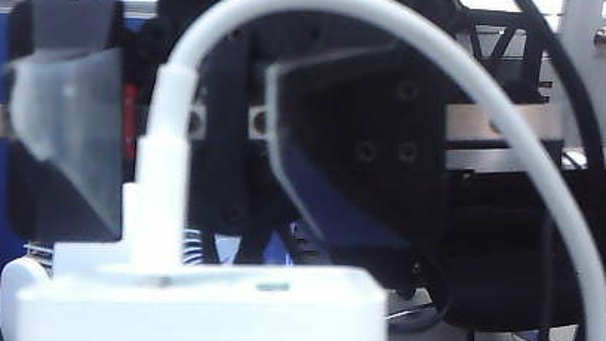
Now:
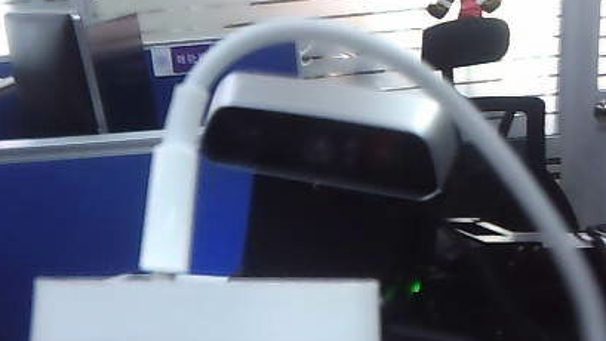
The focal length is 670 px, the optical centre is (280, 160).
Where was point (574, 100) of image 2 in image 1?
[576, 22]
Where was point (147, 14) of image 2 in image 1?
out of view
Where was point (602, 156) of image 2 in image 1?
[594, 84]
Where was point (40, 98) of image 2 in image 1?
out of view
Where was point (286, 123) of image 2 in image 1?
moved
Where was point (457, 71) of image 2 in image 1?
out of view
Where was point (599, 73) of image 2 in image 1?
out of view
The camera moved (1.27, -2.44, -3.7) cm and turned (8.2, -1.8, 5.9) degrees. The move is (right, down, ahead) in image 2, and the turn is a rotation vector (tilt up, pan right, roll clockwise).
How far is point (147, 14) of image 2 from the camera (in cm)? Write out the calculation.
Same point in image 1: out of view, so can't triangulate
Depth by eye ≈ 196.8 cm
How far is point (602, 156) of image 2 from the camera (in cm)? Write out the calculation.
Same point in image 1: (594, 84)
Lens distortion: small
Without the rotation = (594, 84) rotated by (-8.2, 1.8, -5.9) degrees = (612, 147)
Disparity in x = 612 - 602 = 10 px
Pixels from centre = 612 - 280 = 332 px
Depth = (focal length * move right - pixels from centre * move ahead) / disparity = (670 * 1.27 - 332 * (-3.7)) / 10 = (850.9 - (-1228.4)) / 10 = 2079.3 / 10 = 207.9 cm
